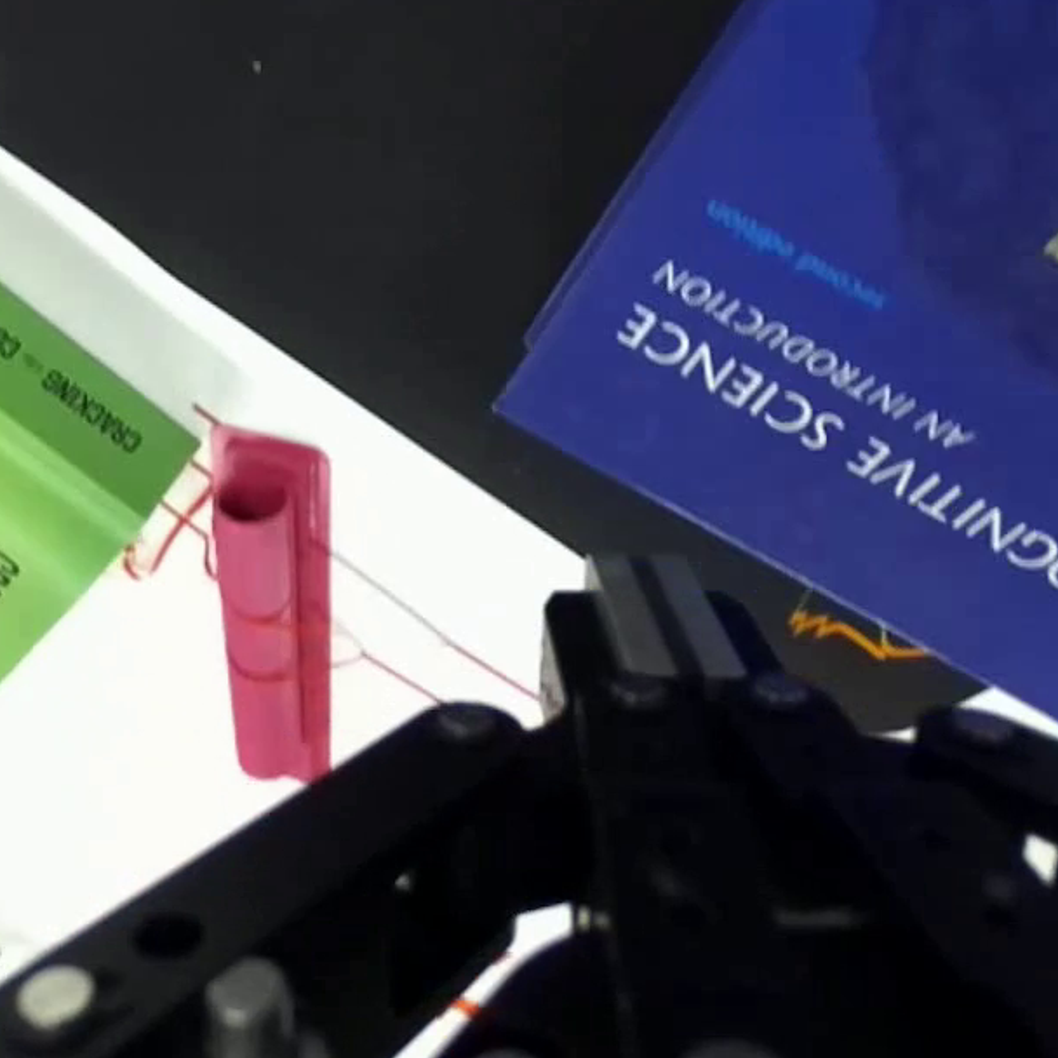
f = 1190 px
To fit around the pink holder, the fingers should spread 1.6 in.
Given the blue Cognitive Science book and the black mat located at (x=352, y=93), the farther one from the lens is the black mat.
